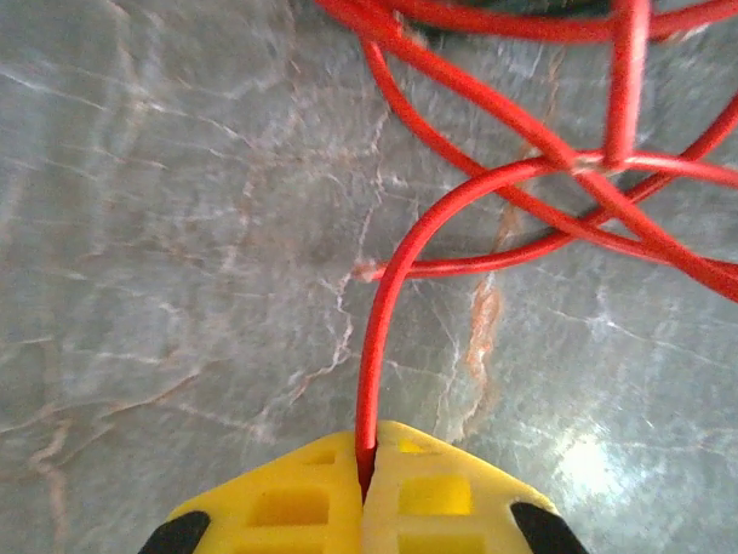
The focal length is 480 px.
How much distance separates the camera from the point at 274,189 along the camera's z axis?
103 mm

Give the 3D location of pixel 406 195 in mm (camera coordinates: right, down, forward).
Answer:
(8, -17, 102)

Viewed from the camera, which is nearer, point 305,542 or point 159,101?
point 305,542

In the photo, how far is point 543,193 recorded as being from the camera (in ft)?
0.33

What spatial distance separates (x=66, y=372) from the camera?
0.11m

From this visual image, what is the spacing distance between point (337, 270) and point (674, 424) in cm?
8.0

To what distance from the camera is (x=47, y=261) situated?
0.11 meters

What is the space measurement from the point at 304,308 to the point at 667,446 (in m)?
0.08

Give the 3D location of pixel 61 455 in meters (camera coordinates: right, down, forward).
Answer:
(-0.072, 0.042, 0.111)

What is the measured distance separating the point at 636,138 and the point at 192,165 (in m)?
0.10

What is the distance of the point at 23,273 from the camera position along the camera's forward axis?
10.8 cm

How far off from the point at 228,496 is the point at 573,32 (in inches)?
3.90

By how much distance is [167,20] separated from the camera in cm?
10.2

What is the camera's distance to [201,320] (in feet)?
0.35

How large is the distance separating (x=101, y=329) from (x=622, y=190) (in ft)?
0.39

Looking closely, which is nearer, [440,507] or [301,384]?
[440,507]

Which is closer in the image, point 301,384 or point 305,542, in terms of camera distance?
point 305,542

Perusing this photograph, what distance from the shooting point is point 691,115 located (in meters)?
0.10

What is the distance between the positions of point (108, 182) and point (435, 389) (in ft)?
0.28

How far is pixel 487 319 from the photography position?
0.338ft

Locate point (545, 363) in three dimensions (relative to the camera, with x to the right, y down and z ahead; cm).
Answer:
(3.8, 1.9, 10.3)
